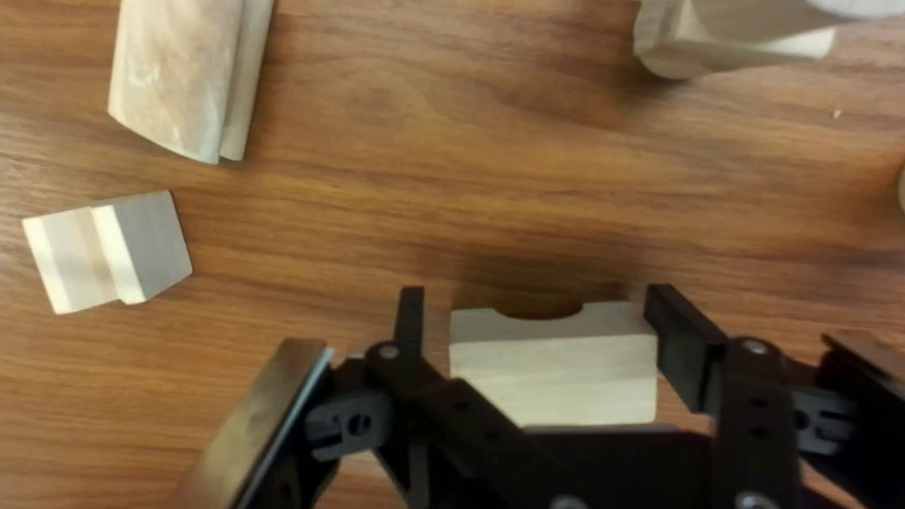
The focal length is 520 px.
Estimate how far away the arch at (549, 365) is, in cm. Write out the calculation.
Actual size: about 6.1 cm
Edges: (451, 371), (656, 360)
Size in pixels = sqrt((656 - 451)^2 + (371 - 360)^2) = 205 px
Distance from the camera = focal length * actual size / size in pixels = 520 * 6.1 / 205 = 15.5 cm
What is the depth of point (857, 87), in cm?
16.2
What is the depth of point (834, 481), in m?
0.112
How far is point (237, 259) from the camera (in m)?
0.187
